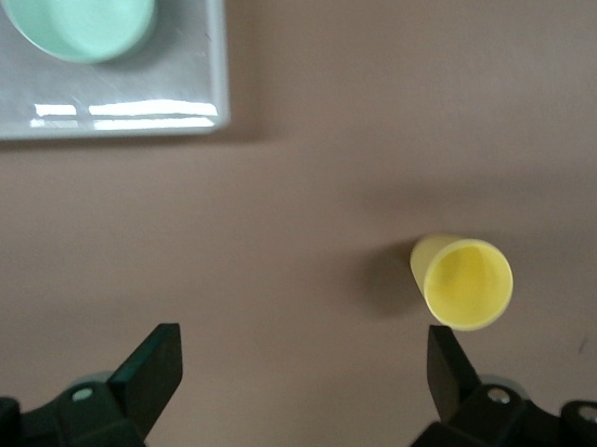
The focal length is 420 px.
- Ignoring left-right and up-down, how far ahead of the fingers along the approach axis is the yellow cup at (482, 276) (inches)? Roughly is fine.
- Around 9 in to go.
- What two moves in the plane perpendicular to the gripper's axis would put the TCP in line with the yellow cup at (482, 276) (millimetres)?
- Move the gripper 150 mm to the right and 35 mm down.
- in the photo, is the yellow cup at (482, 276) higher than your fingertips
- Yes.
